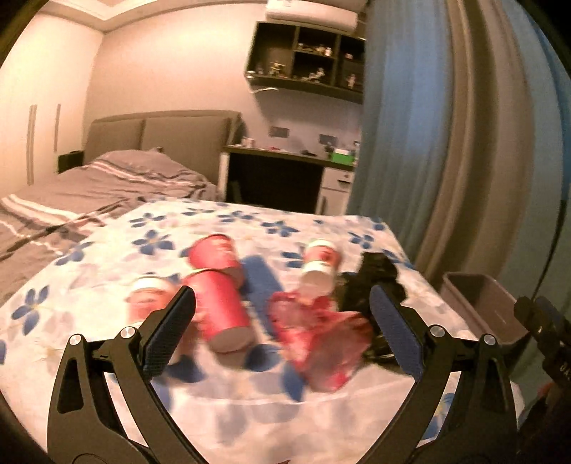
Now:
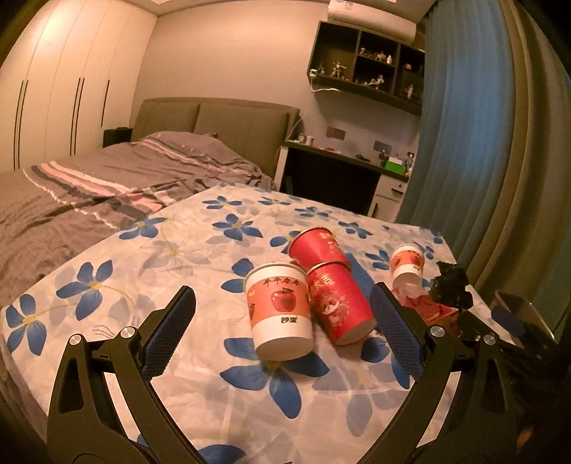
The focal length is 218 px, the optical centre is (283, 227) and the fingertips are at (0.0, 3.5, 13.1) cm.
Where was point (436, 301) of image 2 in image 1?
[338, 302]
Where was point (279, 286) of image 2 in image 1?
[142, 296]
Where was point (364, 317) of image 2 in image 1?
[230, 325]
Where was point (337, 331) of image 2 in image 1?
[205, 338]
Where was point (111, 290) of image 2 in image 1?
[46, 310]
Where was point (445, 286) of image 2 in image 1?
[356, 282]
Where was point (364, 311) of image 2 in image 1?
[230, 319]
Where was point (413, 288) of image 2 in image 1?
[311, 289]
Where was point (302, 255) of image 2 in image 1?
[195, 263]
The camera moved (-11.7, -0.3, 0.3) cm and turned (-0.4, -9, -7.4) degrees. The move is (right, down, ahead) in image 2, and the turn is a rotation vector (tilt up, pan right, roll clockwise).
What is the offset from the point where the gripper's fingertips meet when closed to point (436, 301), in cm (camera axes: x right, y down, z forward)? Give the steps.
Same point in image 1: (338, 302)
Lens distortion: too large to triangulate
Depth ≈ 23.5 cm
Right of the camera ≈ 21.3 cm
Down from the camera ≈ 10.2 cm
From the fingertips = (right, down, depth) − fingertips = (21.3, 10.2, 23.5) − (0.0, 3.5, 13.1) = (21.3, 6.7, 10.4) cm
If I closed now, would that point be between the fingertips? no
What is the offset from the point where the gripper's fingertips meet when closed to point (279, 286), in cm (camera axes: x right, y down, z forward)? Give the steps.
Same point in image 1: (142, 296)
Lens distortion: too large to triangulate
Depth ≈ 19.9 cm
Right of the camera ≈ -0.4 cm
Down from the camera ≈ 5.6 cm
From the fingertips = (right, down, depth) − fingertips = (-0.4, 5.6, 19.9) − (0.0, 3.5, 13.1) = (-0.4, 2.1, 6.8) cm
If I closed now, would that point be between the fingertips? no
